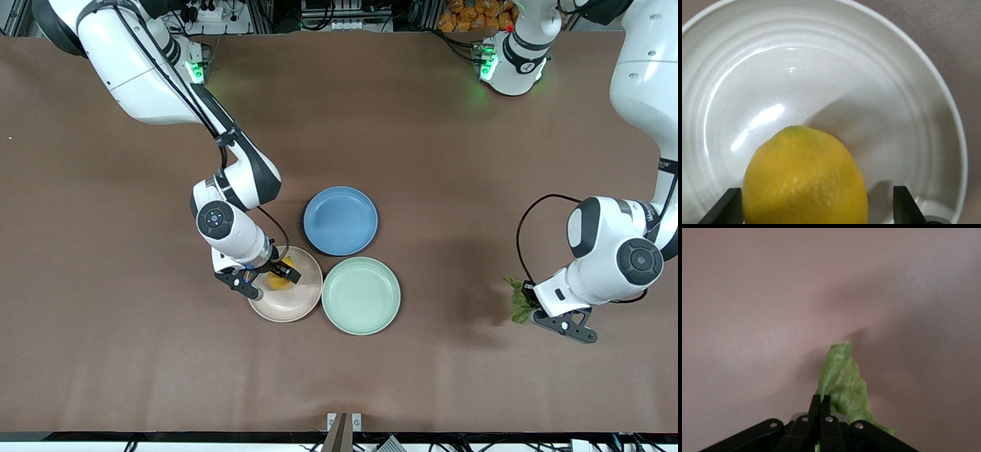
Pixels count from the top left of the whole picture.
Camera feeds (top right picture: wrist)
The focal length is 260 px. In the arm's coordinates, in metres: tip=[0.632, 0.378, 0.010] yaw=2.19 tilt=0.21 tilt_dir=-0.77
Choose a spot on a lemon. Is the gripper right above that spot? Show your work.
Lemon: at (805, 193)
Where the gripper would land: (821, 184)
Offset right in the picture ≈ 0.009 m (as if seen from straight overhead; perspective puts the point's pixel left of the landing spot)
Offset up in the picture ≈ 0.028 m (as if seen from straight overhead; perspective puts the point's pixel below the landing spot)
Picture right, in the arm's axes = (cos(yaw), sin(yaw)) = (cos(2.19), sin(2.19)) = (-0.580, 0.814)
Picture up, in the arm's axes = (-sin(yaw), cos(yaw)) = (-0.814, -0.580)
Move = offset right × picture right + offset up × picture up = 0.009 × (-0.580, 0.814) + 0.028 × (-0.814, -0.580) = (-0.028, -0.009) m
Target = tip + move = (0.632, 0.378) + (-0.028, -0.009) = (0.604, 0.369) m
Length of the move = √((-0.028)² + (-0.009)²) = 0.029 m
Lined up (within 0.02 m)? 0.029 ≥ 0.02, so no
